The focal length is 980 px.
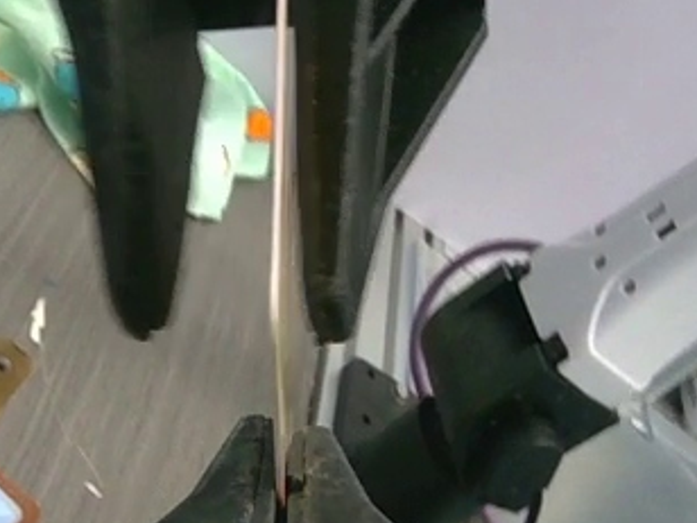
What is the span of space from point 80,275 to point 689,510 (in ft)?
1.69

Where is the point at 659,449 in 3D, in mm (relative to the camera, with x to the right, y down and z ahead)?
(251, 153, 797)

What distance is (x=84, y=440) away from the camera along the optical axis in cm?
42.0

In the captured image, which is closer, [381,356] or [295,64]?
[295,64]

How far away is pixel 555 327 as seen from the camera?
41.7cm

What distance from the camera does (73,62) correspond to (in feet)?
0.43

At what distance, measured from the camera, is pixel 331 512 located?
0.10 metres

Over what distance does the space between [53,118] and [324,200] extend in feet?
1.51

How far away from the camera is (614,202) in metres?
0.76

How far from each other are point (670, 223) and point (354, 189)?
0.30 m

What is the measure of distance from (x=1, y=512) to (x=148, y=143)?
0.26 m

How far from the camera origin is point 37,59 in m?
0.55

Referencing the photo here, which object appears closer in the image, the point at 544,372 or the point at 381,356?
the point at 544,372

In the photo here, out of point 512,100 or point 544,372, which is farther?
point 512,100

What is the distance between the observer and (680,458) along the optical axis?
0.81 m

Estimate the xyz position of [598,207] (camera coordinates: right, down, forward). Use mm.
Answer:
(190, -40, 763)

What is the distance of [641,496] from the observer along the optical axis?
28.44 inches

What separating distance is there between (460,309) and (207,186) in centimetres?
20.4

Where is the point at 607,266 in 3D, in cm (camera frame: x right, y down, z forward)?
(10.6, 0.3, 40.9)

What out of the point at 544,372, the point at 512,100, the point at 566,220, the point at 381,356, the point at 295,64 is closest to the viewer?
the point at 295,64

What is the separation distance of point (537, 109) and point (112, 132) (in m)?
0.62

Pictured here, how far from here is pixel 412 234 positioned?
2.513 feet

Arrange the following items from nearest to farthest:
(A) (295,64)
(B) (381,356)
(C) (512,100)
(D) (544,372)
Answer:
(A) (295,64) < (D) (544,372) < (B) (381,356) < (C) (512,100)
